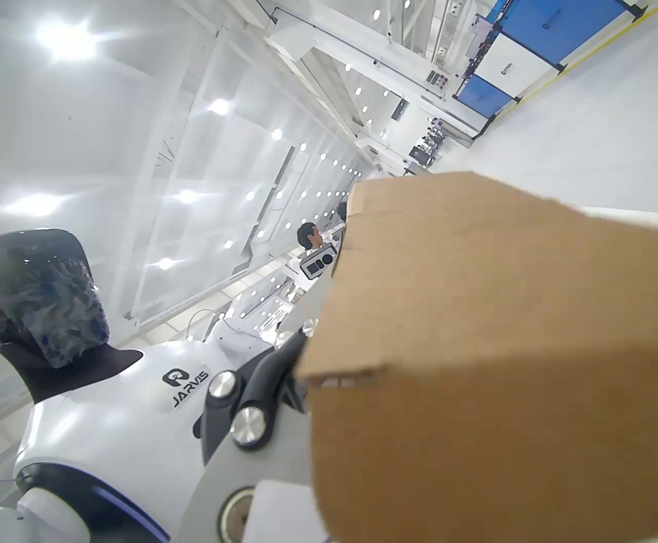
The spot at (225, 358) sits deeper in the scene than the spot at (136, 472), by 21 cm.
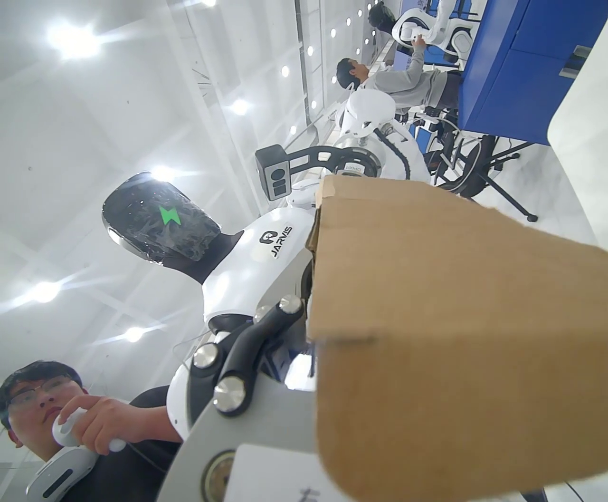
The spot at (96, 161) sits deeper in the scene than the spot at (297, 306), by 260 cm.
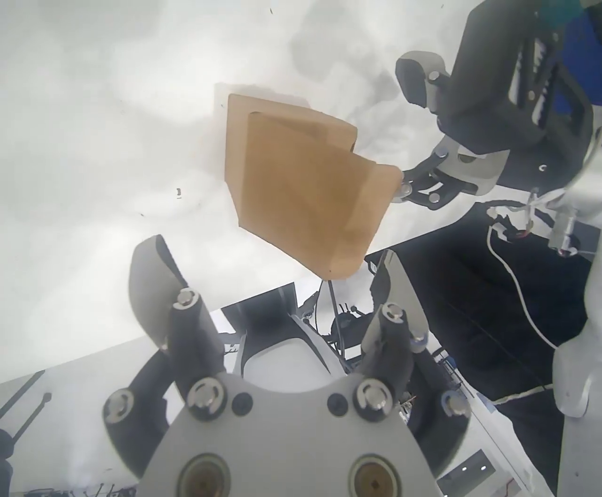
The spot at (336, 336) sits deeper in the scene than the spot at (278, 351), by 121 cm.
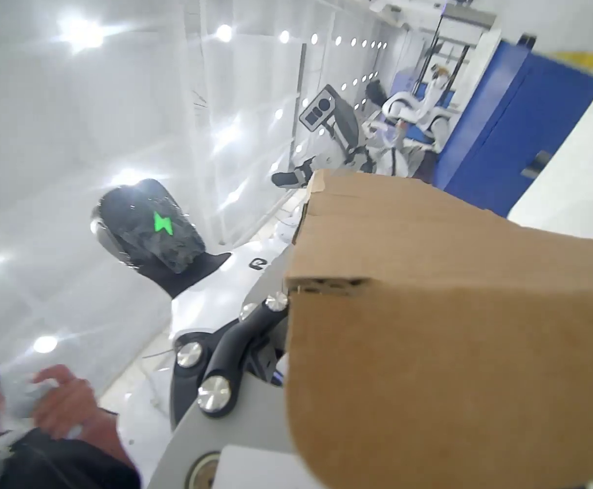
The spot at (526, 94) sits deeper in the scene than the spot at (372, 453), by 64 cm.
